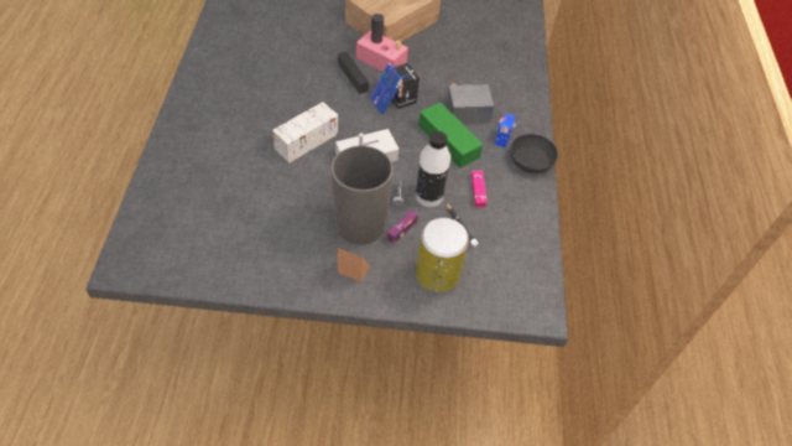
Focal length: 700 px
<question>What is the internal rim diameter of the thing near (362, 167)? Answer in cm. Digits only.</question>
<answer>9</answer>
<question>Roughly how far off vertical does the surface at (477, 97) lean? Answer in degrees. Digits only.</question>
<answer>90</answer>
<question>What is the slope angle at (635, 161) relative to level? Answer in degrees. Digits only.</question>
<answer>90</answer>
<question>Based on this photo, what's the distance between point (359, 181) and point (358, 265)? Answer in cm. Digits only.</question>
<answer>16</answer>
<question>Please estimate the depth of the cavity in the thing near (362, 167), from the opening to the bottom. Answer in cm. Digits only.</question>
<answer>14</answer>
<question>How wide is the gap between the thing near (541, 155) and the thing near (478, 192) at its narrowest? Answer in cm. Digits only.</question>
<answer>6</answer>
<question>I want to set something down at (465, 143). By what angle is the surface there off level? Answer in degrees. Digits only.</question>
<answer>0</answer>
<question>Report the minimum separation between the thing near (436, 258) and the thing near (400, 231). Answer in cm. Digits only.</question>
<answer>6</answer>
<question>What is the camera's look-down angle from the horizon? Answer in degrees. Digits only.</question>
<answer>53</answer>
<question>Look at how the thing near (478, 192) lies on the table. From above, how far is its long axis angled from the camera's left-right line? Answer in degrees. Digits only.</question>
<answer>88</answer>
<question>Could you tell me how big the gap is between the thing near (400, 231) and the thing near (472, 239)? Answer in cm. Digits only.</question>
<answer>6</answer>
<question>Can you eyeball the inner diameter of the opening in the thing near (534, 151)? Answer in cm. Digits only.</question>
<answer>9</answer>
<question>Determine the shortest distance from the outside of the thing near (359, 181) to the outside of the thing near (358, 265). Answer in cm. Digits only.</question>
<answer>3</answer>
